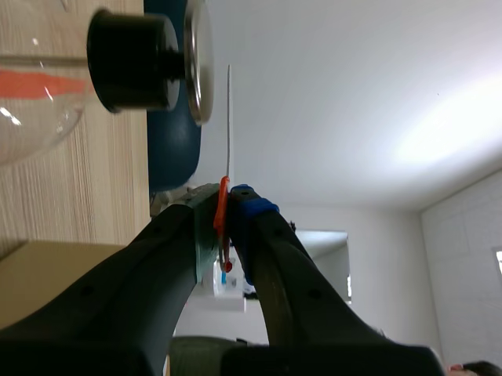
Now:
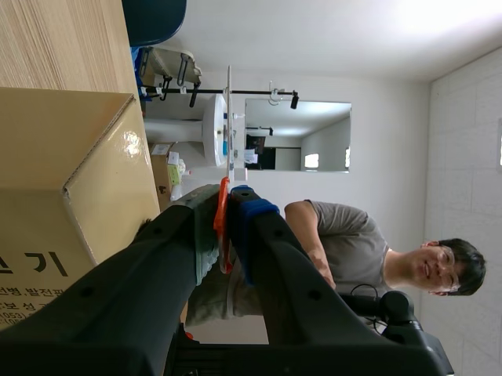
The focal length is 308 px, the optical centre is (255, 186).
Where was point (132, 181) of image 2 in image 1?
hidden
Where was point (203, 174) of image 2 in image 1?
[200, 303]
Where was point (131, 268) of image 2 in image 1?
on the gripper
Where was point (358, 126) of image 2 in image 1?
[356, 254]
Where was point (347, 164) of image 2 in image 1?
[349, 293]
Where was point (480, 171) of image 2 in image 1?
[488, 300]
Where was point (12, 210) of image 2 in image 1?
hidden
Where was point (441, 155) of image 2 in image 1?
[445, 283]
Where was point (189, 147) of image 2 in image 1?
hidden
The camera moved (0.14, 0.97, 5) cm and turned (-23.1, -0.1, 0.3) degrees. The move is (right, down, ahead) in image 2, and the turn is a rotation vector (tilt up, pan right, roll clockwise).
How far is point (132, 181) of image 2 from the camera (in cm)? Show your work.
Match in image 1: hidden, so can't triangulate
Depth by eye ≈ 20.3 cm
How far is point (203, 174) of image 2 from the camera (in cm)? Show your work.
Match in image 1: (200, 303)
Lens distortion: small
With the camera's turn undone = (200, 303) rotated by (23.1, 0.1, -0.3) degrees = (204, 174)
Disparity in x = 204 - 203 = 1 px, too small to triangulate
Depth by eye ≈ 246.7 cm
